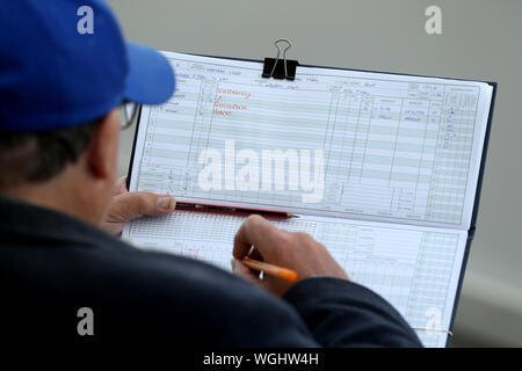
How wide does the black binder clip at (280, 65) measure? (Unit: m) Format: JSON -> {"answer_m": 0.042}
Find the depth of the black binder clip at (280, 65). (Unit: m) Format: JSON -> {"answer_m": 1.160}
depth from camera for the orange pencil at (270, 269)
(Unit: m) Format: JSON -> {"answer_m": 0.924}
